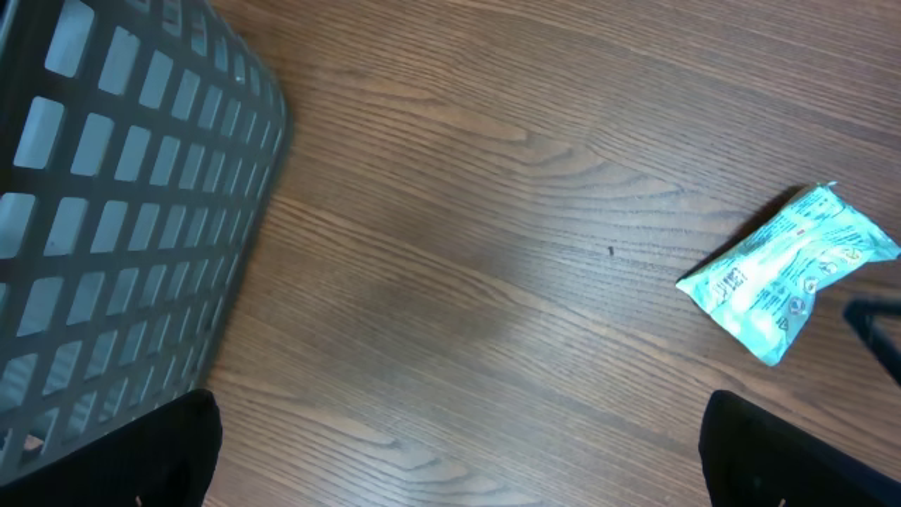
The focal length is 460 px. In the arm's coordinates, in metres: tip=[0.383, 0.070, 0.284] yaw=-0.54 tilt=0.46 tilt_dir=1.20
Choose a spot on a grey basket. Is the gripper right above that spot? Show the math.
Grey basket: pixel (145, 119)
Going straight down, the gripper lands at: (480, 293)
Gap right in the image ≈ -0.157 m
Gap up in the image ≈ 0.097 m
Image right, in the arm's axes = (cos(yaw), sin(yaw)) = (cos(-0.54), sin(-0.54)) = (0.858, -0.514)
Image up, in the arm's axes = (-sin(yaw), cos(yaw)) = (0.514, 0.858)
Move = gap right × image right + gap up × image up = -0.157 × (0.858, -0.514) + 0.097 × (0.514, 0.858) = (-0.085, 0.164) m
Target = tip + move = (0.383, 0.070) + (-0.085, 0.164) = (0.298, 0.234) m
Length of the move = √((-0.085)² + 0.164²) = 0.185 m
Lined up (within 0.02 m)? 0.185 ≥ 0.02, so no
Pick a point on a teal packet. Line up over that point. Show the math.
Teal packet: pixel (755, 288)
Going straight down, the gripper lands at: (480, 293)
Gap right in the image ≈ 0.205 m
Gap up in the image ≈ 0.011 m
Image right, in the arm's axes = (cos(yaw), sin(yaw)) = (cos(-0.54), sin(-0.54)) = (0.858, -0.514)
Image up, in the arm's axes = (-sin(yaw), cos(yaw)) = (0.514, 0.858)
Move = gap right × image right + gap up × image up = 0.205 × (0.858, -0.514) + 0.011 × (0.514, 0.858) = (0.182, -0.096) m
Target = tip + move = (0.383, 0.070) + (0.182, -0.096) = (0.565, -0.026) m
Length of the move = √(0.182² + (-0.096)²) = 0.206 m
Already lined up (within 0.02 m)? 0.206 ≥ 0.02, so no
